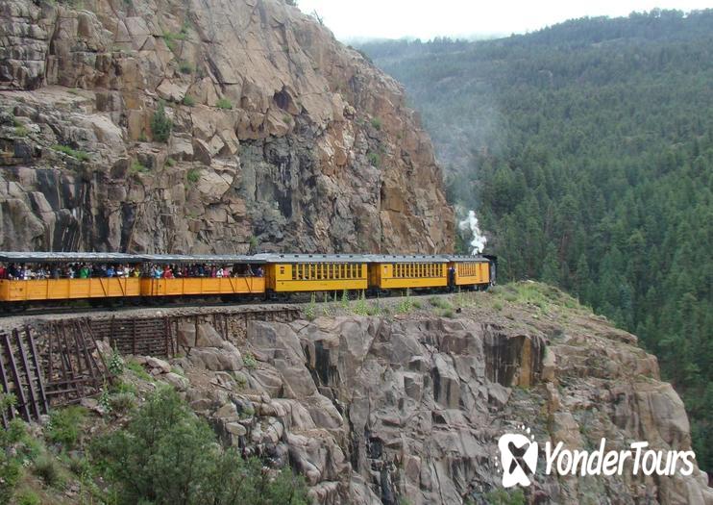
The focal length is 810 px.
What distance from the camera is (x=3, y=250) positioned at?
32.1m

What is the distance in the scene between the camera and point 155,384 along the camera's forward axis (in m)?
26.0

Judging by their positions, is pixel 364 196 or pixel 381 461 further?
pixel 364 196

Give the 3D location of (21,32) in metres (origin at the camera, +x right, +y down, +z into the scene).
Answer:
(-16.05, -10.55, 38.81)

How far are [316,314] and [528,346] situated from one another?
12.9m

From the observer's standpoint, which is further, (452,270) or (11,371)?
(452,270)

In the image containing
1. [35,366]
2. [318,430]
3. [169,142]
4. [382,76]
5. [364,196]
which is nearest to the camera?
[35,366]

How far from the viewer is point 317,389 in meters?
32.6

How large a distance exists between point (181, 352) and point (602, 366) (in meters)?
26.8

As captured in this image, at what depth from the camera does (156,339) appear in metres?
28.9

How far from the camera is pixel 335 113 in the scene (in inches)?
2298

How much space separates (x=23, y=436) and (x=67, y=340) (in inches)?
217

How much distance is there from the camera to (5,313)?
2759 centimetres

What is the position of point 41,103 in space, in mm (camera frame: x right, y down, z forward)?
(-14657, -6937, 37719)

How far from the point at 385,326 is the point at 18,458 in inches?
784

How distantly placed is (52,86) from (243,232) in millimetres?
12954

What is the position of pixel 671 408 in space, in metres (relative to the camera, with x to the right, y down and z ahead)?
(18.00, 8.90, 46.31)

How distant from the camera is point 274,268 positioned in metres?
37.1

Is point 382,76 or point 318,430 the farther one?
point 382,76

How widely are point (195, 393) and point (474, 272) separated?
31742mm

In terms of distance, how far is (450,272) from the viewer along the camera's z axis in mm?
50906

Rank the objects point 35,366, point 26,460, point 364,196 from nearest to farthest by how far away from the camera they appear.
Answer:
point 26,460
point 35,366
point 364,196

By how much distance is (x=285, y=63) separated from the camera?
55.5m
